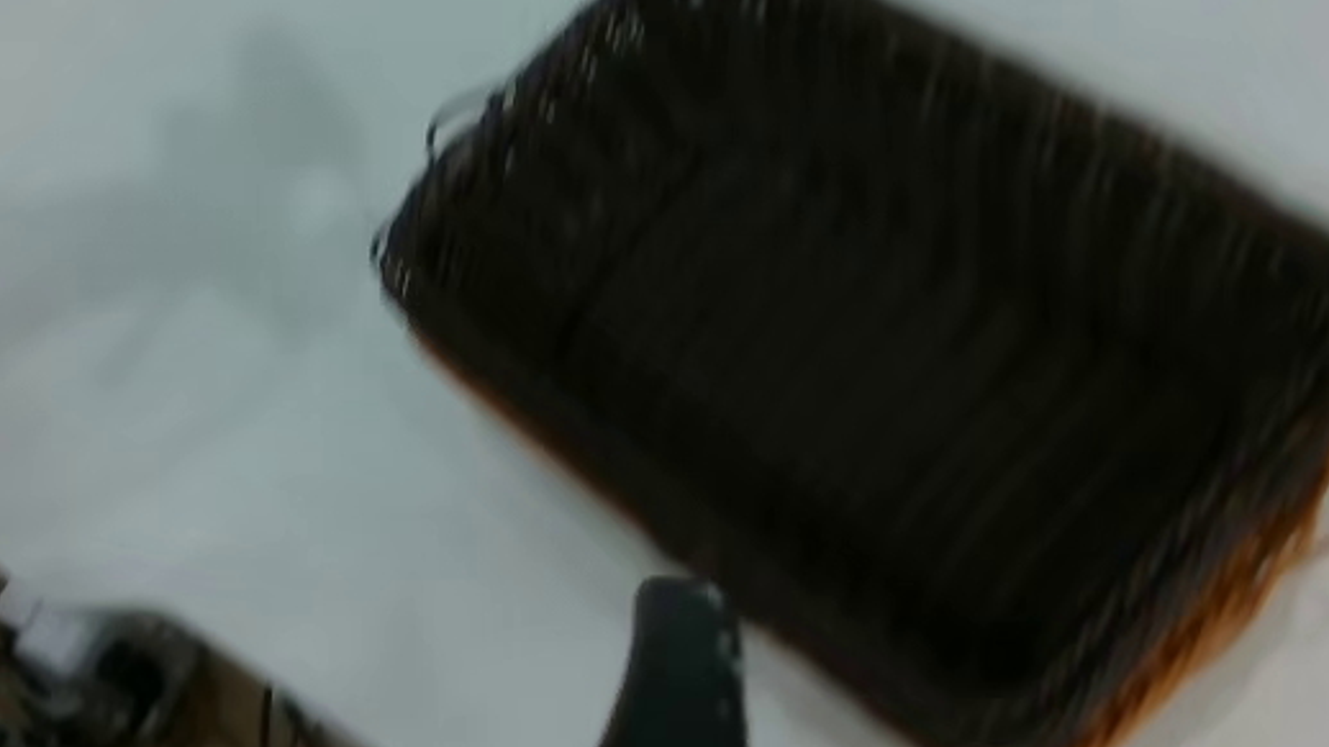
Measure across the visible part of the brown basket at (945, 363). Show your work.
True size ≈ 33.1 cm
Edges: (544, 52), (1261, 593)
Size in the image = √((1261 − 544)² + (593 − 52)²) = 898 px
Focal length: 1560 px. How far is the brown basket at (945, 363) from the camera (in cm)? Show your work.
Distance = focal length × true size ÷ size in the image = 1560 × 33.1 ÷ 898 = 57.5 cm
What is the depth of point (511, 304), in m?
0.67
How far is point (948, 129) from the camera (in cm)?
60.3
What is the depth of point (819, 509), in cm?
61.1
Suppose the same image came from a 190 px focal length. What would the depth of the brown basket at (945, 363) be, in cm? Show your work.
Distance = focal length × true size ÷ size in the image = 190 × 33.1 ÷ 898 = 7.0 cm
